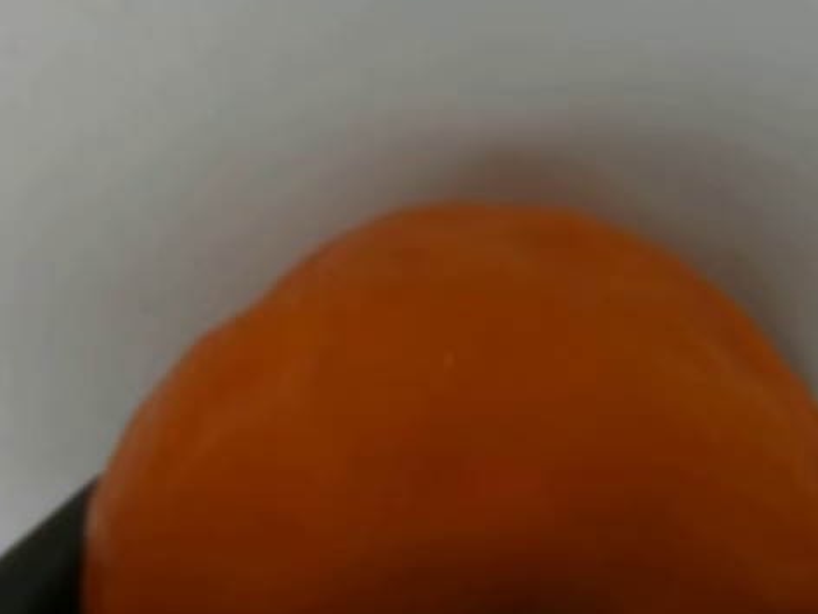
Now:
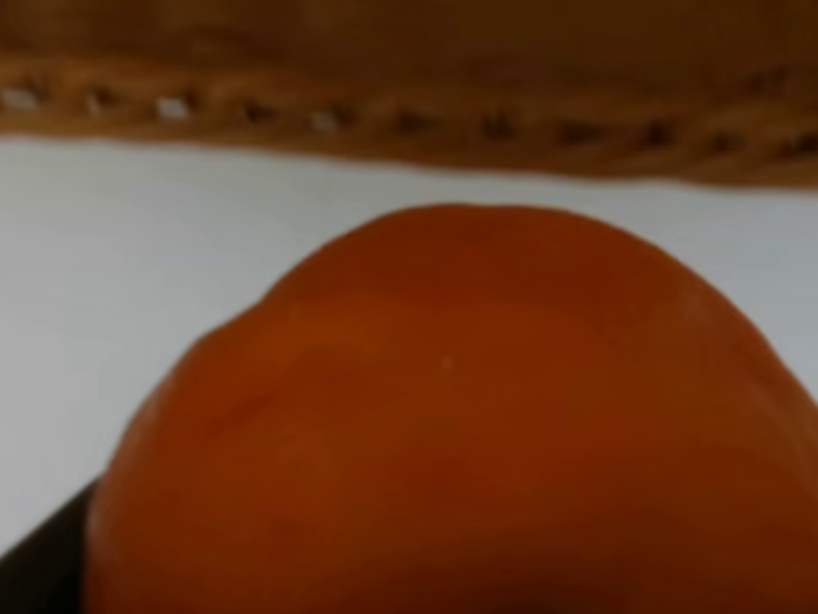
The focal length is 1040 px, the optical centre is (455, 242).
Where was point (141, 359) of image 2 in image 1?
out of view
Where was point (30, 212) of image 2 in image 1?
out of view
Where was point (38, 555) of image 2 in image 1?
on the gripper
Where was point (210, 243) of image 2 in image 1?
out of view
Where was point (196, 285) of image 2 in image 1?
out of view
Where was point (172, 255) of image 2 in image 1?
out of view
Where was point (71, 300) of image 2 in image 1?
out of view
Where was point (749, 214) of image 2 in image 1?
out of view
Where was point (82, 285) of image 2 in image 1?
out of view
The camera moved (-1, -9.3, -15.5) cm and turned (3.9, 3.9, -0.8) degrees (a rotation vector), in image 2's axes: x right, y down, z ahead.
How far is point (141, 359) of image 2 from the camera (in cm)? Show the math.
Match in image 1: out of view, so can't triangulate
Depth ≈ 25.3 cm
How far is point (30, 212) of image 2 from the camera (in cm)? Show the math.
Match in image 1: out of view, so can't triangulate
Depth ≈ 24.1 cm
